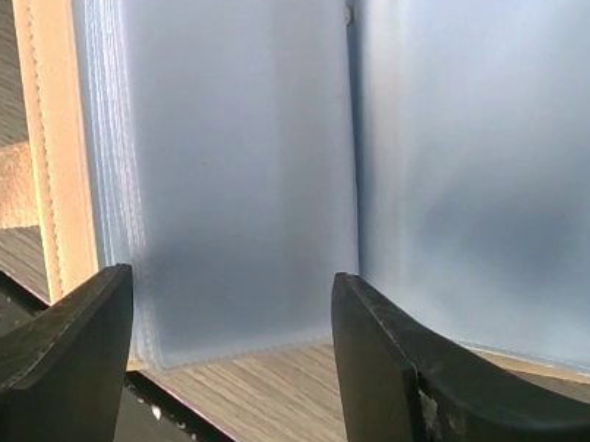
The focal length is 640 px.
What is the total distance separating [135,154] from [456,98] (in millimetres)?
75

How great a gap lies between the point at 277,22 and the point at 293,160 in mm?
32

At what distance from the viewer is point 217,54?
0.470 ft

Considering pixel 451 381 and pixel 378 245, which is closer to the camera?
pixel 451 381

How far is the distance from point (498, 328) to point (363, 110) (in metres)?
0.062

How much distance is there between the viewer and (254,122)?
14.8cm

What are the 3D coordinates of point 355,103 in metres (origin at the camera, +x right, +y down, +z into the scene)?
(0.015, -0.030, 0.161)

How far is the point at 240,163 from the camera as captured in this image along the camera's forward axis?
14.9cm

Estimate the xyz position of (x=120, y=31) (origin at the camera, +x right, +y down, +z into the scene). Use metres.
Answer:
(-0.039, -0.042, 0.137)

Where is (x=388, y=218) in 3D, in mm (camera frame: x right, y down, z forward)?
(23, -1, 162)

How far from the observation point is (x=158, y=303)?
14.8cm

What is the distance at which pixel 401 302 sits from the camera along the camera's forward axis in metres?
0.165

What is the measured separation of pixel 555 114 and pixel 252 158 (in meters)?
0.067

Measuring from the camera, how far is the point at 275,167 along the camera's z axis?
152 millimetres

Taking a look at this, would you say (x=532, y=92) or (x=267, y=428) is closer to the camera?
(x=532, y=92)

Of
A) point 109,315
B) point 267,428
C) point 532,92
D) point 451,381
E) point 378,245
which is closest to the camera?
point 451,381

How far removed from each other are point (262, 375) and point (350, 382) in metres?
0.081

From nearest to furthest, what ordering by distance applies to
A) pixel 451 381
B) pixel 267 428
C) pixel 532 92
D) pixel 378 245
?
pixel 451 381 < pixel 532 92 < pixel 378 245 < pixel 267 428

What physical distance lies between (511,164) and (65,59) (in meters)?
0.104

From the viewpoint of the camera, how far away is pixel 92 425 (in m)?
0.108

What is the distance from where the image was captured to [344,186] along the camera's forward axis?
0.159 metres

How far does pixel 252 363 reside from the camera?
0.662 feet
